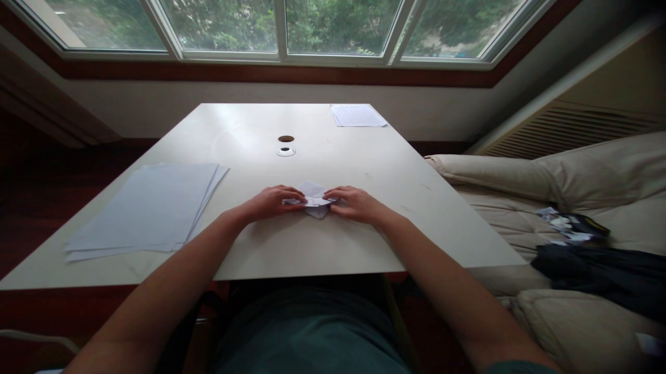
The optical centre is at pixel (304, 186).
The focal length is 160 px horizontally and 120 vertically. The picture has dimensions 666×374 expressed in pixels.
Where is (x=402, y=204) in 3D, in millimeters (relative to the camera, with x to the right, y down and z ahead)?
(236, 59, 390)

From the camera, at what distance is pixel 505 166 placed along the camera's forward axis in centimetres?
87.1

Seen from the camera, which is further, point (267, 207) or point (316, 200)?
point (316, 200)

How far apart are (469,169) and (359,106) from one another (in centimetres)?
74.5

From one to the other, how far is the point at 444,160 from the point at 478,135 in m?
1.161

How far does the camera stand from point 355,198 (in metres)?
0.318

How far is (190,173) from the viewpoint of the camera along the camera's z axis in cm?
46.2

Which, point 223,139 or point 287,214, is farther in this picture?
point 223,139

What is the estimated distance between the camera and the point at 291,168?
0.481 meters

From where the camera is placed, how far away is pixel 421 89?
54.13 inches

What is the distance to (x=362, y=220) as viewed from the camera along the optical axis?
307mm

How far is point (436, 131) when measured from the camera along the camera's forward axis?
153.5cm

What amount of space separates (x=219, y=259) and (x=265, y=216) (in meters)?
0.117

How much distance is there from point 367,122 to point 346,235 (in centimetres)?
66.0

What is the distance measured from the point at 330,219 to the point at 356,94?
5.311ft

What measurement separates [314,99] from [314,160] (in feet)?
4.024

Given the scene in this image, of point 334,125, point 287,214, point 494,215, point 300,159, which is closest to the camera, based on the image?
point 287,214

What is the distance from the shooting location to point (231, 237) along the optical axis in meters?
0.287

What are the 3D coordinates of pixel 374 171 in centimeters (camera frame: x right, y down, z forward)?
(20.7, -5.7, 47.9)

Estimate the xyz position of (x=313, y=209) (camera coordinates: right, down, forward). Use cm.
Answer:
(2.0, 7.1, 36.4)

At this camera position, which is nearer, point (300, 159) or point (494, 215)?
point (300, 159)

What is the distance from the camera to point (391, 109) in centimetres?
144.8

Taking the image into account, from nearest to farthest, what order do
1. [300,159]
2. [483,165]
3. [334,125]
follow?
[300,159] < [334,125] < [483,165]
